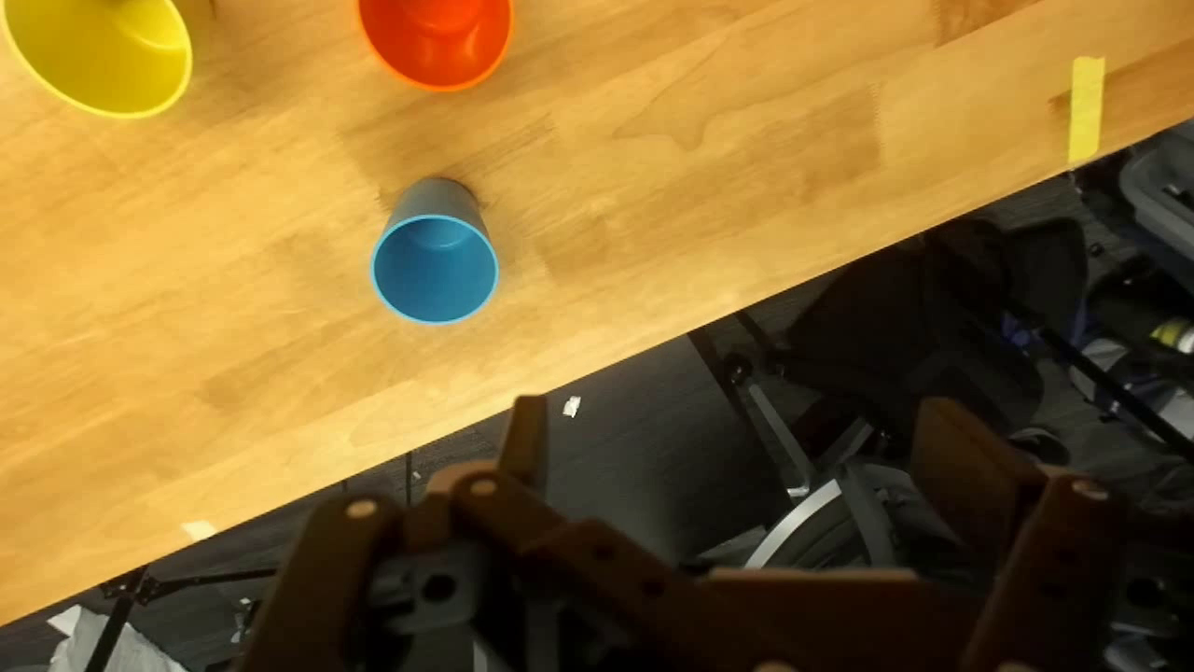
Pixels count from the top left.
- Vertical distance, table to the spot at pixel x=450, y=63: 5 cm
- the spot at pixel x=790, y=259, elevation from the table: 0 cm
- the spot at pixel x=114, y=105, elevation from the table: 8 cm
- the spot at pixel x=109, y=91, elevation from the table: 6 cm
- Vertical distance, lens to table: 46 cm
